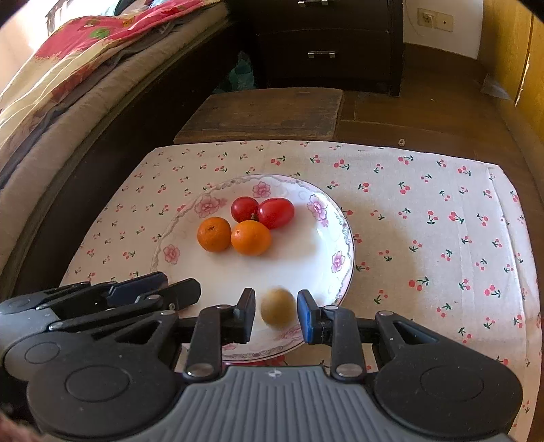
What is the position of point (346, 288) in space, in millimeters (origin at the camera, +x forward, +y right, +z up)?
(174, 52, -37)

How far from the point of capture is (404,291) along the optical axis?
0.641 ft

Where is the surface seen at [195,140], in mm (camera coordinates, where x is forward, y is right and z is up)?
(391, -133, 162)

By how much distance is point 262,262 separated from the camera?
235 millimetres

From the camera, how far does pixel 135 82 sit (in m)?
0.384

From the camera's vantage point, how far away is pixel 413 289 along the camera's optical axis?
0.194m

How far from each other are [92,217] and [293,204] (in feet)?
1.135

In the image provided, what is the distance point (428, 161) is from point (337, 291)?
0.210 metres

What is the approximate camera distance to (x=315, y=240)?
232 millimetres

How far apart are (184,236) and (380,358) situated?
0.226 m

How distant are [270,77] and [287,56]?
0.374ft

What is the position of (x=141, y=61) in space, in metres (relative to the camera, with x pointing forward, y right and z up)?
(0.376, -0.276, 0.362)

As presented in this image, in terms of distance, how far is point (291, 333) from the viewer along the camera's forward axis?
17.4cm

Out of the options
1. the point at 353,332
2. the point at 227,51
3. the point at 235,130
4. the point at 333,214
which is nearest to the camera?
the point at 353,332

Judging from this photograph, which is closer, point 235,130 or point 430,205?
point 430,205

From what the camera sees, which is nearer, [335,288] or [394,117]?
[335,288]

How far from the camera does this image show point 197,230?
24.2 cm

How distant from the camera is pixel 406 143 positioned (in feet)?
2.059

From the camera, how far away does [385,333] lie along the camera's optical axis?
2.93 inches

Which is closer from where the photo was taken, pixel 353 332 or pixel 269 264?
pixel 353 332

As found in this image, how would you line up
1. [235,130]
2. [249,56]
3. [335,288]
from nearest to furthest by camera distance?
[335,288]
[235,130]
[249,56]

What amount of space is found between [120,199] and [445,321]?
44.9 cm

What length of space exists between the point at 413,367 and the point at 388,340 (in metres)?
0.017
